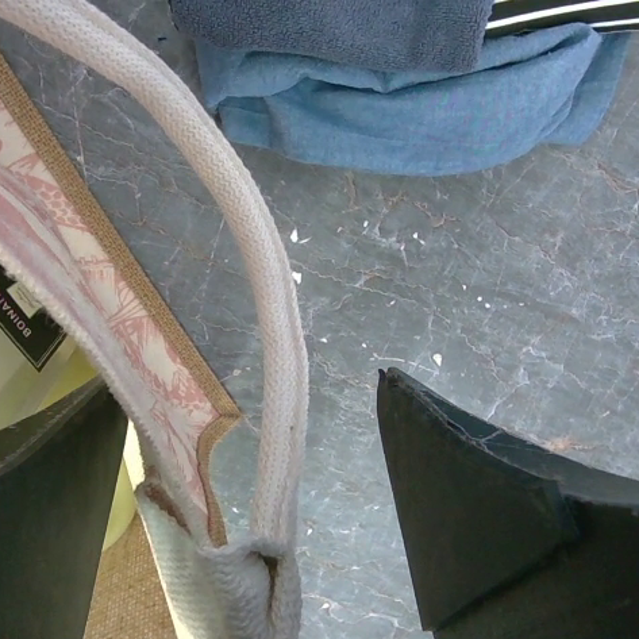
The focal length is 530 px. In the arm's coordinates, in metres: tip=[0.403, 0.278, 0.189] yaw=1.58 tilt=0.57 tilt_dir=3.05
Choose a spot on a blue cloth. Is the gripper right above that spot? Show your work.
Blue cloth: at (542, 87)
Where the gripper would land: (235, 260)
Gap right in the image ≈ 0.141 m
Gap up in the image ≈ 0.092 m
Image right, in the arm's axes = (cos(yaw), sin(yaw)) = (cos(1.58), sin(1.58)) = (-0.009, 1.000)
Image up, in the arm's axes = (-sin(yaw), cos(yaw)) = (-1.000, -0.009)
Move = gap right * image right + gap up * image up = 0.141 * (-0.009, 1.000) + 0.092 * (-1.000, -0.009) = (-0.093, 0.140) m
Target = tip + move = (0.403, 0.278) + (-0.093, 0.140) = (0.310, 0.418) m
Length of the move = sqrt((-0.093)^2 + 0.140^2) = 0.168 m
Lined up (within 0.02 m)? 0.168 >= 0.02, so no
